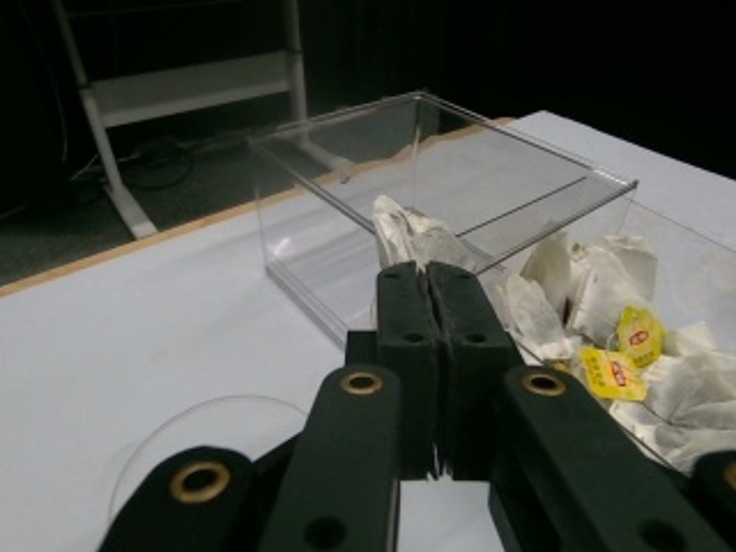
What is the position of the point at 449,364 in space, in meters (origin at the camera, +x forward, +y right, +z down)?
(0.081, 0.013, 0.014)

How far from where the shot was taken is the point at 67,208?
165.8 centimetres

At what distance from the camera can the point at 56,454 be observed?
269 millimetres

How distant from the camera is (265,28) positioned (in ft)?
6.112

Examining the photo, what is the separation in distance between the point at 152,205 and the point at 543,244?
164.7 centimetres

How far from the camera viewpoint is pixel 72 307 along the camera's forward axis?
0.358m

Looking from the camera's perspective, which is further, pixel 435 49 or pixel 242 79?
pixel 242 79

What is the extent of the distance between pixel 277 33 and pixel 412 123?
1.735 m

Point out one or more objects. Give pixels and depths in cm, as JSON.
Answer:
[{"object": "white tea bag", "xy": [408, 238], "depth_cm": 14.5}]

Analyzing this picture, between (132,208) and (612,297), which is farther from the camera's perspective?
(132,208)

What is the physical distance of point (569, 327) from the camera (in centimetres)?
26.2

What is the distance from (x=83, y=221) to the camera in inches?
63.46

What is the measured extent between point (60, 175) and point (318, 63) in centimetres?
107.3

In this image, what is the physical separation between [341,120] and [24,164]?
4.674 feet

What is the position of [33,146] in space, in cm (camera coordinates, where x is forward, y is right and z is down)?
(137.3, -92.1, -35.8)

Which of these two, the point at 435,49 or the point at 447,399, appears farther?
the point at 435,49

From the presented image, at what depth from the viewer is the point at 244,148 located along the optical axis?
2046mm

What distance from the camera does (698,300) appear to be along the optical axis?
0.273m
